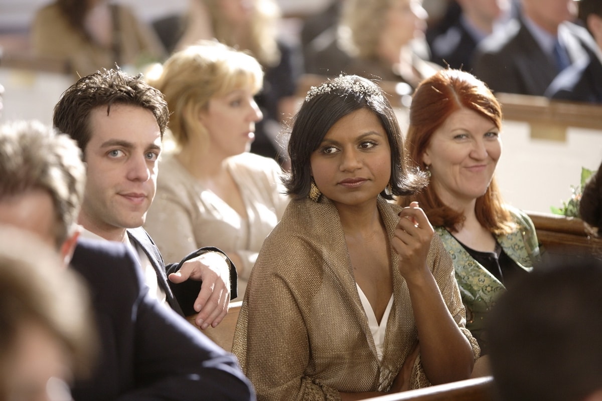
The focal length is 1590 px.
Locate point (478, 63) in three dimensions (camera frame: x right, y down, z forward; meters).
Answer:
(1.17, -0.90, 10.42)

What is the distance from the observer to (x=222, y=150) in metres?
6.97

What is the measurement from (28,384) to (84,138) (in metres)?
2.50

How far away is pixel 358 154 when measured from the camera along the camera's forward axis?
171 inches

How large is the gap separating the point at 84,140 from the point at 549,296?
2.36 m

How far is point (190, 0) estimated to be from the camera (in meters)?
12.2

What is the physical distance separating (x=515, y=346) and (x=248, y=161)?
5342 millimetres

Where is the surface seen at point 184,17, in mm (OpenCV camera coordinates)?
(-980, -1540, 13359)

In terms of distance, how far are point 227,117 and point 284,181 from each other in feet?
8.18

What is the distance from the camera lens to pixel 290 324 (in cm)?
410

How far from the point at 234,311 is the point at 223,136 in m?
2.40

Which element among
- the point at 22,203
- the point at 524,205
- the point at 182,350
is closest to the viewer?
the point at 22,203

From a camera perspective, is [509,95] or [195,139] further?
[509,95]

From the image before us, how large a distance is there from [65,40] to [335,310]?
9.14 m

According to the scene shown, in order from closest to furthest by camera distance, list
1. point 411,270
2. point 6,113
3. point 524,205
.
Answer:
point 411,270 → point 524,205 → point 6,113

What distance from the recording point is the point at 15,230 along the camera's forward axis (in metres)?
2.29

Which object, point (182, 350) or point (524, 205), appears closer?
point (182, 350)

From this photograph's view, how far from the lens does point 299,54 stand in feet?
44.5

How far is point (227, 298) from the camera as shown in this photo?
418 cm

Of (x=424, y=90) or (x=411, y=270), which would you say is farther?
(x=424, y=90)

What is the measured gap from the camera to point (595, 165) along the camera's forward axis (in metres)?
8.91

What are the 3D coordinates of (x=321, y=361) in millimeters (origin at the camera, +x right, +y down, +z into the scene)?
(53, 424, 4184)

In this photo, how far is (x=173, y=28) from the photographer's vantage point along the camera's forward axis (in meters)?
14.0
